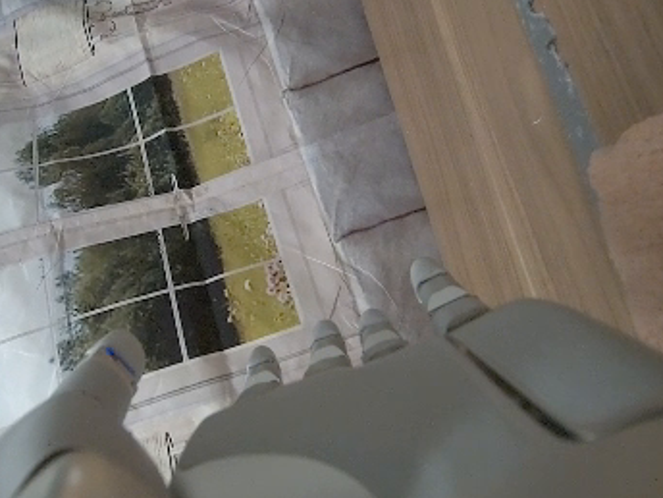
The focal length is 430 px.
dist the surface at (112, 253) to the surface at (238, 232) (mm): 144
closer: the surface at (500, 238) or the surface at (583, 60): surface at (583, 60)
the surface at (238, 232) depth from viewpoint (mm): 490
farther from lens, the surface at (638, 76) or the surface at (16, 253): surface at (16, 253)
